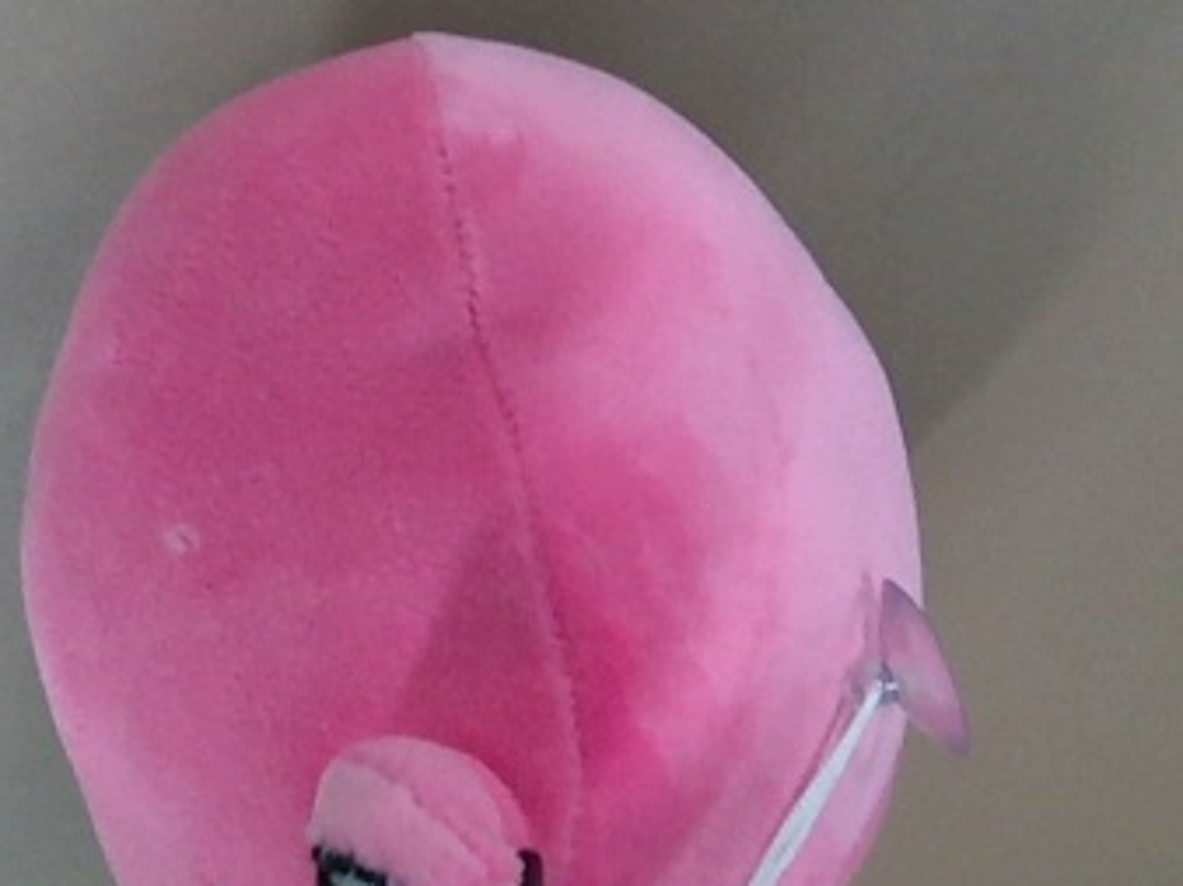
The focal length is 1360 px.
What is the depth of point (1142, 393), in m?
0.338
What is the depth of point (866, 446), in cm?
18.4
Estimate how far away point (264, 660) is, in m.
0.157
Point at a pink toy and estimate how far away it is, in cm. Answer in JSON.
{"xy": [470, 530], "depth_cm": 15.8}
